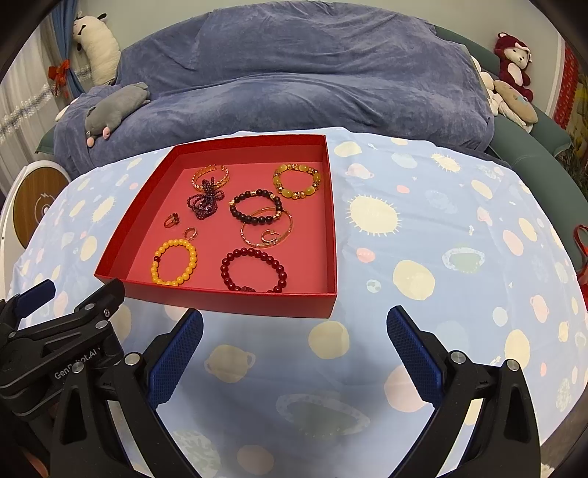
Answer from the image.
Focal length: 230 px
Q1. Camera-to-point at (192, 99) range? Tell me briefly.
A1. 784 mm.

Q2. What's nearer the camera in this picture, the point at (221, 76) or the point at (451, 285)? Tell me briefly.
A2. the point at (451, 285)

Q3. Compute the depth of the point at (170, 236) in camera coordinates. Tell me briefly.
A3. 254 mm from the camera.

Q4. The point at (343, 113) and the point at (350, 318): which one is nearer to the camera? Tell me briefly.
A4. The point at (350, 318) is closest.

Q5. Are the camera and the point at (346, 96) separated by more than 400 mm?
A5. Yes.

Q6. Using depth, how far is the point at (170, 236) from the point at (346, 96)? Tell me briefly.
A6. roughly 789 mm

